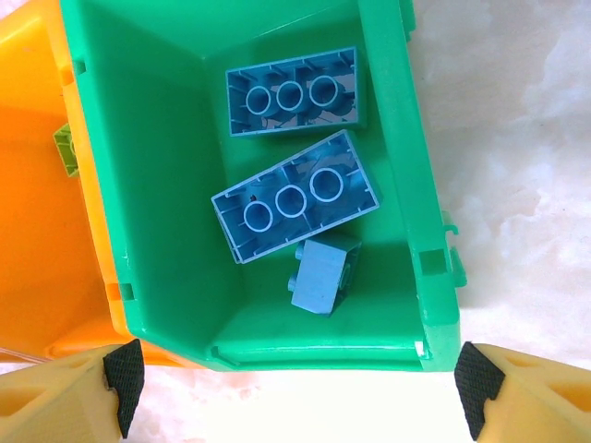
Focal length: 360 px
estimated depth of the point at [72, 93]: 144 mm
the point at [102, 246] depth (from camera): 147 mm
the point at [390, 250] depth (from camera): 180 mm
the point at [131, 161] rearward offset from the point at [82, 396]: 77 mm
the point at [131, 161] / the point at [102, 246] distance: 37 mm
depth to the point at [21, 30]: 152 mm
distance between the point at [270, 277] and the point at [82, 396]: 136 mm
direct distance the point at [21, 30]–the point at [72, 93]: 40 mm
